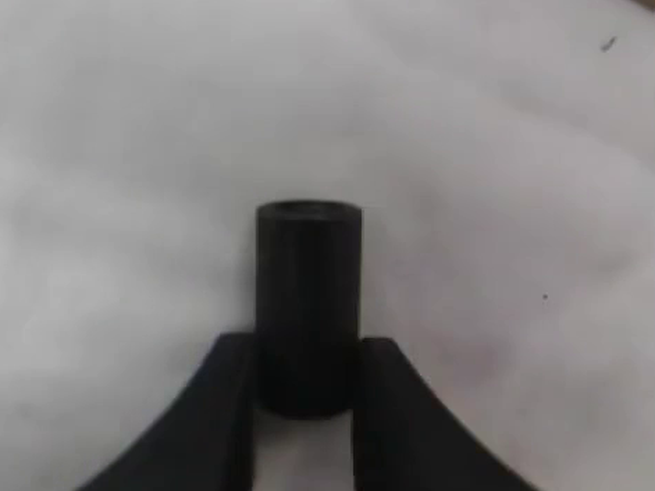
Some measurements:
Input: Can you tell if the spot at column 461, row 170 is more than 8 inches away from the camera?
(1) No
(2) Yes
Output: 1
Input: Estimate the distance that separates the spot at column 98, row 223 and the spot at column 461, row 170.
(1) 1.8 inches
(2) 1.2 inches
(3) 2.8 inches
(4) 4.2 inches
Output: 3
Input: For this image, determine the depth of the spot at column 45, row 374.
(1) 7.5 inches
(2) 4.7 inches
Output: 2
Input: Give the range difference of the spot at column 495, row 253 relative to the spot at column 262, row 349.
Output: 1.0 inches.
Input: Could you estimate how far the spot at column 177, row 323 is from the camera?
(1) 4.9 inches
(2) 8.2 inches
(3) 2.9 inches
(4) 1.7 inches
Output: 1
Input: Can you tell how far the spot at column 291, row 116 is from the camera?
(1) 8.7 inches
(2) 4.9 inches
(3) 1.6 inches
(4) 2.8 inches
Output: 2
